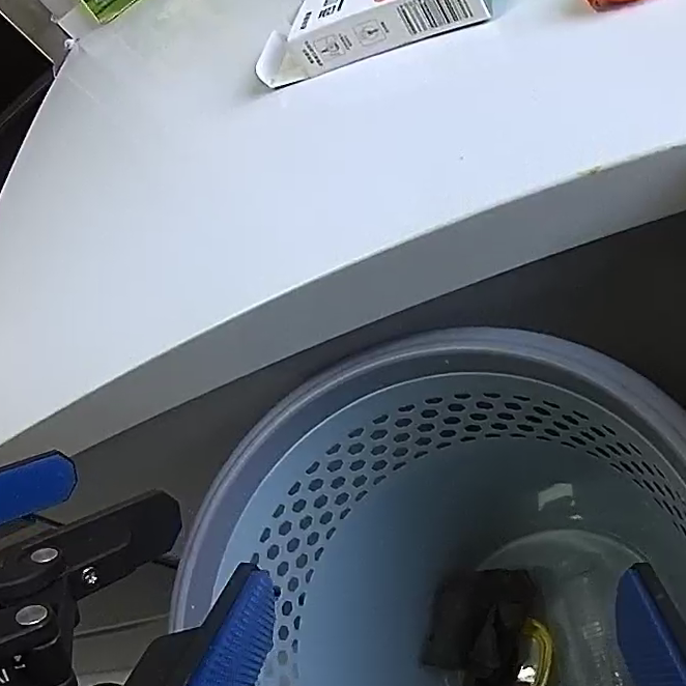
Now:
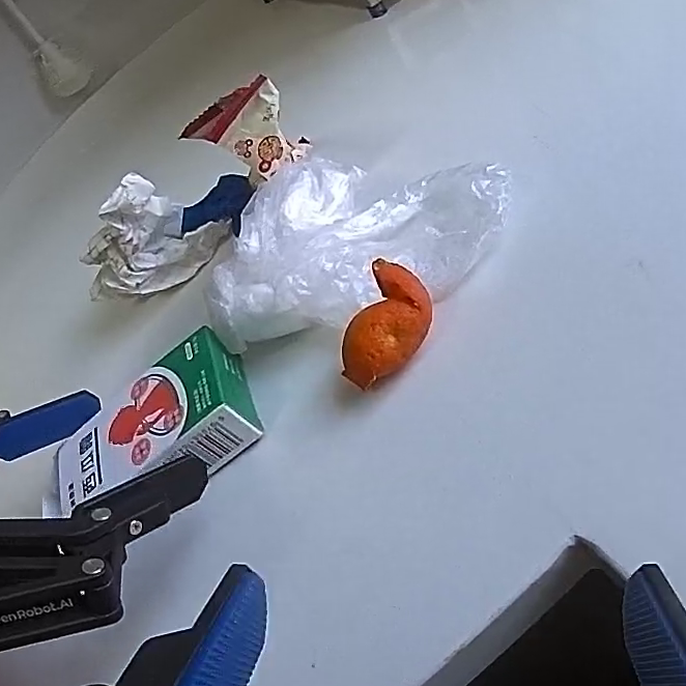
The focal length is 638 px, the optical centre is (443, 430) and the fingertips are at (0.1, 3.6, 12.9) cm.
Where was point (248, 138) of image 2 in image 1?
out of view
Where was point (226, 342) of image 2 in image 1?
out of view
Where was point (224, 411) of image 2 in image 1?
out of view
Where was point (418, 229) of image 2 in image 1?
out of view
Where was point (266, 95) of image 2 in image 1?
out of view
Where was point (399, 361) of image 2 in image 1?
out of view
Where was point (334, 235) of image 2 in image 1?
out of view
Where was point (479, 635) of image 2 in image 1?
[615, 168]
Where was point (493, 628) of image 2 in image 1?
[632, 171]
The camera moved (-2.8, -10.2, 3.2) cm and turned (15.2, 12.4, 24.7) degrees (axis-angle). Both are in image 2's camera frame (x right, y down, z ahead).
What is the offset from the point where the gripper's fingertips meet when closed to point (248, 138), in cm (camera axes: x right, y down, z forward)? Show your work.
Match in image 1: out of view, so can't triangulate
Estimated depth ≈ 24.0 cm
Right of the camera ≈ -8.3 cm
Down from the camera ≈ -12.3 cm
Offset = (right, down, depth) - fingertips = (-8.3, -12.3, 24.0) - (0.1, 3.6, 12.9) = (-8.4, -15.9, 11.1) cm
Would closing now pinch that exact spot? no
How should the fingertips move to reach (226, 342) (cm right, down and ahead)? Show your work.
Match in image 1: out of view, so can't triangulate
Estimated depth ≈ 25.6 cm
Right of the camera ≈ -9.2 cm
Down from the camera ≈ -3.7 cm
Offset = (right, down, depth) - fingertips = (-9.2, -3.7, 25.6) - (0.1, 3.6, 12.9) = (-9.3, -7.3, 12.7) cm
Would closing now pinch that exact spot? no
